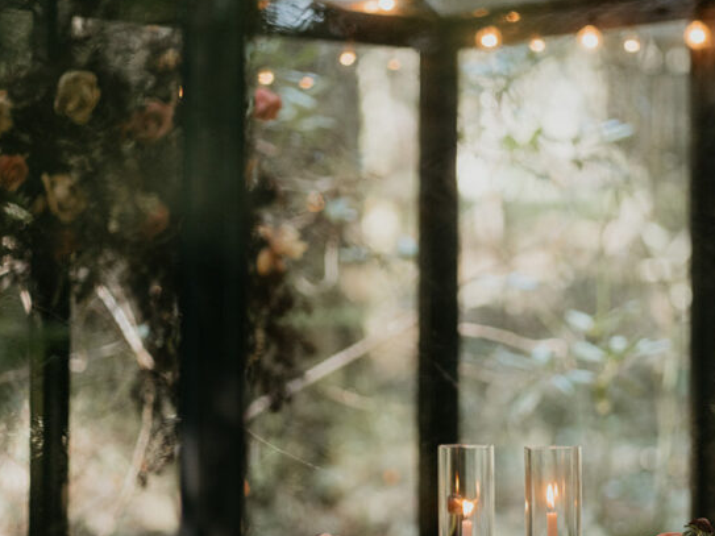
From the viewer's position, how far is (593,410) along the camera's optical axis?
5.34 meters

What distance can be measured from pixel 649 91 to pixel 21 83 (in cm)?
232

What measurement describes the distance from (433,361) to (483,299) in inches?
49.7

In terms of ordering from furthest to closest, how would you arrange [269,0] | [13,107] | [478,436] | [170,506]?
[478,436]
[269,0]
[170,506]
[13,107]

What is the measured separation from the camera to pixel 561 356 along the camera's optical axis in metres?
5.46

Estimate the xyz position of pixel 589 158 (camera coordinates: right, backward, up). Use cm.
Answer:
(74, -473, 35)

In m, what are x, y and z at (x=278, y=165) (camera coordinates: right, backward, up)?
(-0.22, -4.21, 0.29)

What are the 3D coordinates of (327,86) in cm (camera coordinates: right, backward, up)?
(-8, -422, 51)

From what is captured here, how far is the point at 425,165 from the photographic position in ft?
13.6

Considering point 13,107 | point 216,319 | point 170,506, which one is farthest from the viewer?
point 170,506

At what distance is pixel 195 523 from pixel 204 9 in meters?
0.44

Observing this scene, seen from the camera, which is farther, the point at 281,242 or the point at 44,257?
the point at 281,242

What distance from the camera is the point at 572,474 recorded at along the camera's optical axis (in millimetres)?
2506

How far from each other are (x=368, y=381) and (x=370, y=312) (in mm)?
196

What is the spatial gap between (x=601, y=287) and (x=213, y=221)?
3.95 m

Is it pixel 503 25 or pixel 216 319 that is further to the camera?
pixel 503 25

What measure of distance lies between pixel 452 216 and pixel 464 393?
1.38m

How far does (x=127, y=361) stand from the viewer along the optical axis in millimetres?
3063

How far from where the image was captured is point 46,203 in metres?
2.67

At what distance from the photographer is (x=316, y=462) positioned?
4124mm

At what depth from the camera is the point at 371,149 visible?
438 centimetres

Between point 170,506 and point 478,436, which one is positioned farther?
point 478,436

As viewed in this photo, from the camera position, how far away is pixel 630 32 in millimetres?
4132
